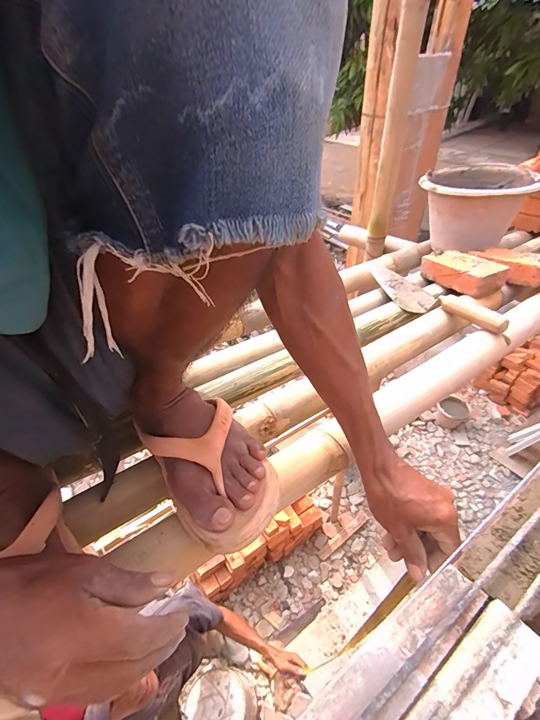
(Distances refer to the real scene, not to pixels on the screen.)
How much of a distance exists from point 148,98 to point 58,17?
1.14 inches

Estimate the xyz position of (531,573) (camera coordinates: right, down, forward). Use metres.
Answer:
(0.298, 0.243, 0.370)

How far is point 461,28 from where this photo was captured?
1.188 meters

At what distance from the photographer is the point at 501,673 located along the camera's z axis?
30.3 cm

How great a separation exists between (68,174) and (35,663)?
10.25 inches

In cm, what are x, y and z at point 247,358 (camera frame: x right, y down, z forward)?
(-3.7, 0.0, 59.7)

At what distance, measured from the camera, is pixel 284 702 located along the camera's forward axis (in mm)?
1615

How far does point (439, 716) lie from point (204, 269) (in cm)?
41.0

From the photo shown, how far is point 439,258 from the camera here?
0.756 meters

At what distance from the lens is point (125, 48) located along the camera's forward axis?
10.5cm

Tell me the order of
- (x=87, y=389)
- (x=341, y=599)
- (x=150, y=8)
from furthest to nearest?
1. (x=341, y=599)
2. (x=87, y=389)
3. (x=150, y=8)

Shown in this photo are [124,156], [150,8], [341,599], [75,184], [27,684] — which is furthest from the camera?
[341,599]

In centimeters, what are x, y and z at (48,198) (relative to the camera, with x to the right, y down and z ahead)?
(-10.8, -7.8, 18.0)

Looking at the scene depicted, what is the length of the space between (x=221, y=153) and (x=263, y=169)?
15 millimetres

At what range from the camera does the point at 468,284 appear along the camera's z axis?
68.5cm

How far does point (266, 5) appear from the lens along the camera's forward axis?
0.101 m

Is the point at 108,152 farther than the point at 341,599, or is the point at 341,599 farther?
the point at 341,599

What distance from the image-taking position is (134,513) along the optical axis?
15.75 inches

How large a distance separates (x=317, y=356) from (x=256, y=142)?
9.83 inches

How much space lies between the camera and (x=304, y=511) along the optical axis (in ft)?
6.933

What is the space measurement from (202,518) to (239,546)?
1.78 inches

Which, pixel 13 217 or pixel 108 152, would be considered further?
pixel 13 217

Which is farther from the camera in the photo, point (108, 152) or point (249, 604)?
point (249, 604)
